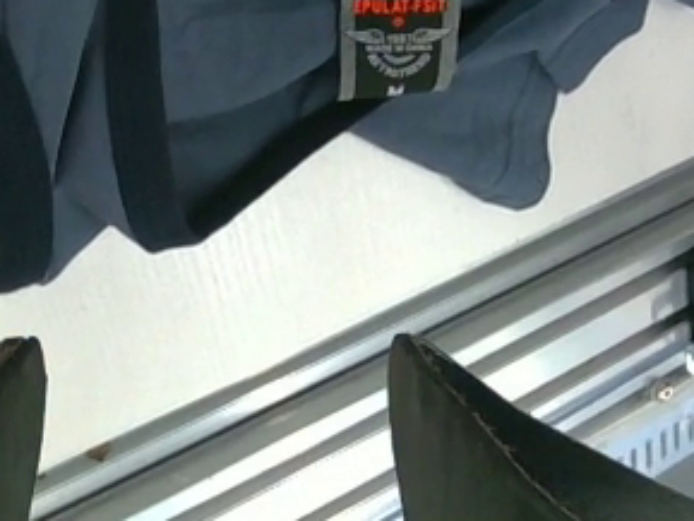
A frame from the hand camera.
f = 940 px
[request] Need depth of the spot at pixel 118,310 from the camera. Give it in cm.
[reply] about 32.3 centimetres
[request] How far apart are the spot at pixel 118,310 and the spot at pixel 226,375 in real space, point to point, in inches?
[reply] about 2.2 inches
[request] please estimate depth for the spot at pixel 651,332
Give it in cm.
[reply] about 50.0 centimetres
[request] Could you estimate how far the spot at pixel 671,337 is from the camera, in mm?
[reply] about 506 millimetres
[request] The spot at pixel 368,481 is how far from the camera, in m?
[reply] about 0.414 metres
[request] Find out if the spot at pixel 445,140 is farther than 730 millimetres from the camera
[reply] no
